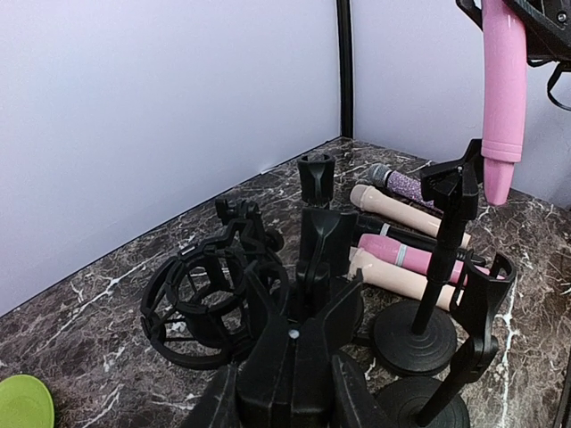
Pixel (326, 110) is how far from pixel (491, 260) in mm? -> around 642 millimeters
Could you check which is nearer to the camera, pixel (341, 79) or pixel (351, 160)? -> pixel (351, 160)
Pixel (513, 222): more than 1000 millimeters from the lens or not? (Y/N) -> N
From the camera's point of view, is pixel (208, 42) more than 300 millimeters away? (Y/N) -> Y
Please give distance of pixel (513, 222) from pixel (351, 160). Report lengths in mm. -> around 423 millimeters
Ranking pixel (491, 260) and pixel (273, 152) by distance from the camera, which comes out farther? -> pixel (273, 152)
